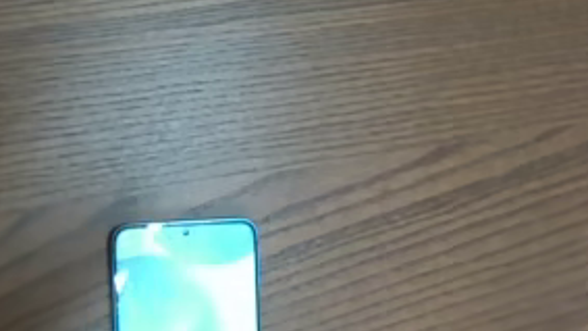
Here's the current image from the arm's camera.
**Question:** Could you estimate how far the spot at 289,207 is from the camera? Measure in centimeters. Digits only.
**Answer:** 36.7

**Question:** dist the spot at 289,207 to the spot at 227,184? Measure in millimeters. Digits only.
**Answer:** 37

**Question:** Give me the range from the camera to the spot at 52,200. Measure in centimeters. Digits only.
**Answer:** 32.4

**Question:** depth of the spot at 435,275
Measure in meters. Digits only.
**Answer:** 0.396

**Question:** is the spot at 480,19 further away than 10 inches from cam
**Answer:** yes

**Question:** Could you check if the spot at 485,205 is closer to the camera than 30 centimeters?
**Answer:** no

